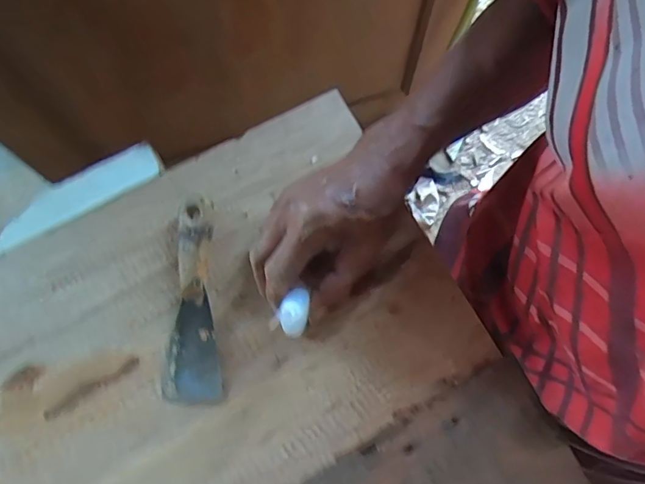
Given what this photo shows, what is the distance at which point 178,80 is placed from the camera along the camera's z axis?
3.224ft

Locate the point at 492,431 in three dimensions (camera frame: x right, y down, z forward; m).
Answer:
(0.130, 0.146, 0.368)

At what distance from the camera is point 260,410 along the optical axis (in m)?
0.374

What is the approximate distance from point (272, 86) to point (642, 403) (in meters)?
0.948

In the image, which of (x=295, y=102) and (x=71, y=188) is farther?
(x=295, y=102)

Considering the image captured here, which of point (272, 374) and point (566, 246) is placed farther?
point (272, 374)

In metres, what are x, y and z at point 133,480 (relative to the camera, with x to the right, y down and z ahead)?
(-0.143, 0.180, 0.362)

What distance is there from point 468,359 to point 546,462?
0.094 m

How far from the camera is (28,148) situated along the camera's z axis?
3.214 ft

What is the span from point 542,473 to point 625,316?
0.518 ft

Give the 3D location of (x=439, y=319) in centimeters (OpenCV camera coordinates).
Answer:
(9.6, 6.4, 39.3)

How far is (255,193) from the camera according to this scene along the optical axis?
42.3 cm

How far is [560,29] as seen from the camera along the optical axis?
0.277 m

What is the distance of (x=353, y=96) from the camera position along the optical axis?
3.880 feet

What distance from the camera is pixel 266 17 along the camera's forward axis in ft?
2.915

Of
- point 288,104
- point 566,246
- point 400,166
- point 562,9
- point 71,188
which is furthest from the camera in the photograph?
point 288,104

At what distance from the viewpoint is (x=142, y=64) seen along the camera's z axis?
930 mm

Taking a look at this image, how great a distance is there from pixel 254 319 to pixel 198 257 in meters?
0.068

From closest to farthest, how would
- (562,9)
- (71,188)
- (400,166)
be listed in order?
(562,9) < (400,166) < (71,188)

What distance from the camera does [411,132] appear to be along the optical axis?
363 mm

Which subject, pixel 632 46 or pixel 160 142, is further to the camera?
pixel 160 142

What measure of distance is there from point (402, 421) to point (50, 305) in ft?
0.981

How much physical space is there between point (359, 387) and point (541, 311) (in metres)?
0.148
